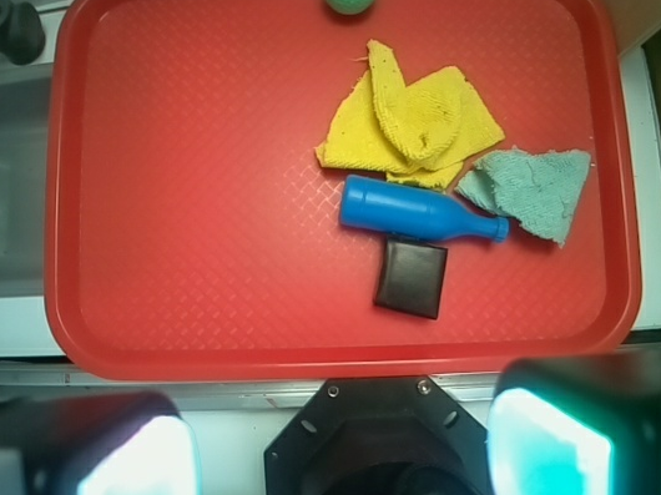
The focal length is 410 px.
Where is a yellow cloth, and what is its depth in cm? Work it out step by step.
Position in the image: (414, 134)
Endpoints: (343, 101), (484, 148)
Size in pixels = √((484 − 343)² + (148 − 101)²) = 149 px
Actual size ≈ 10.6 cm
Depth = focal length × actual size / size in pixels = 410 × 10.6 / 149 = 29.2 cm
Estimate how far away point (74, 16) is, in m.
0.286
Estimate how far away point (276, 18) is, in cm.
29.9
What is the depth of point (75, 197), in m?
0.285
